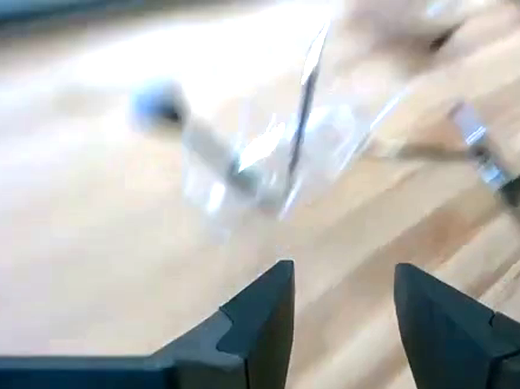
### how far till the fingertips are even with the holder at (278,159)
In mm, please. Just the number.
248

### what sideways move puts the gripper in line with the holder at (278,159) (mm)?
left: 45

